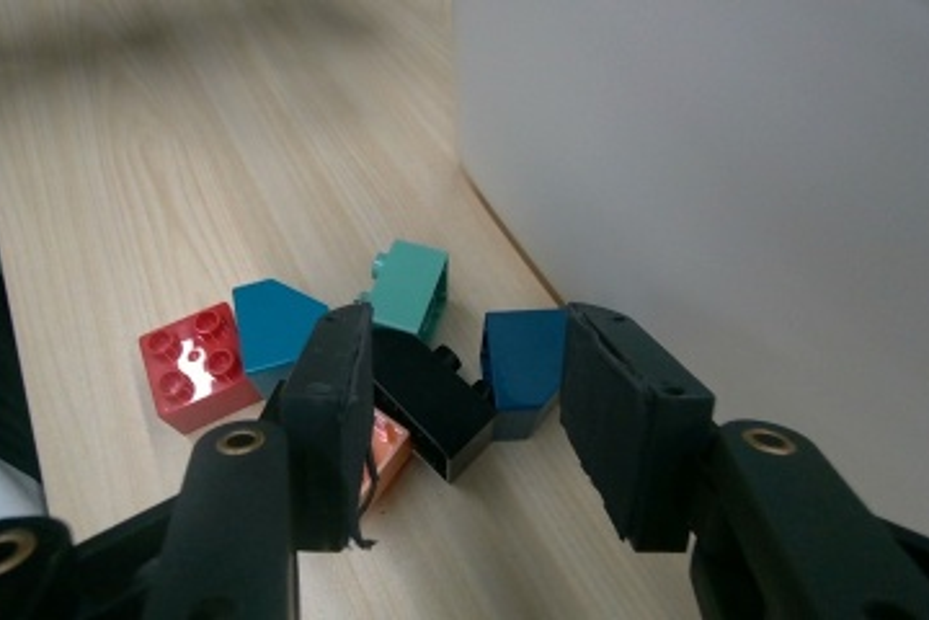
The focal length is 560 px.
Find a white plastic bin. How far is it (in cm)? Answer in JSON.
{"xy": [754, 195], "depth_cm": 9.8}
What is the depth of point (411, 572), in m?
0.16
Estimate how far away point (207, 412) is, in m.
0.18
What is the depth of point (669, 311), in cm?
14.0
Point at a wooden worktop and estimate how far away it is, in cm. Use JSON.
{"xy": [158, 195], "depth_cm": 24.2}
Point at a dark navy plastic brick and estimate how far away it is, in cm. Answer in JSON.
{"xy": [525, 362], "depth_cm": 16.3}
